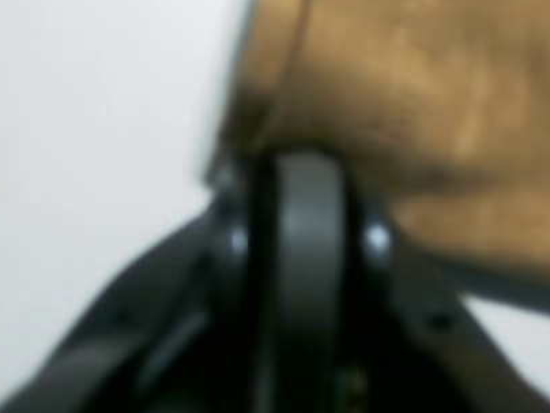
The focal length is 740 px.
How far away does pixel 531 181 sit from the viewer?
132 mm

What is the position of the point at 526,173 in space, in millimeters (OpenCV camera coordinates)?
(45, -6, 132)

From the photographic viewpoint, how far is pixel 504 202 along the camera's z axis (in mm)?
132

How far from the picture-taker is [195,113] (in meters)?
0.126

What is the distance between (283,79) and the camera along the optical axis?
0.405ft

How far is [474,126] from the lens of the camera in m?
0.128

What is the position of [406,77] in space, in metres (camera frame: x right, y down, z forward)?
(0.022, -0.021, 0.126)

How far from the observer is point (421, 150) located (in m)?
0.126

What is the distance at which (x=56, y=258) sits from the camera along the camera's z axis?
4.83 inches

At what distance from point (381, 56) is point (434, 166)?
2.1 cm

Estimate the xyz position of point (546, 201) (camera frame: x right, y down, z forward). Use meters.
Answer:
(0.049, -0.001, 0.133)

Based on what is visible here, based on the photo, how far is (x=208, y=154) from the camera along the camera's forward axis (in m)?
0.126

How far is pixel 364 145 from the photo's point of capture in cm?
12.5
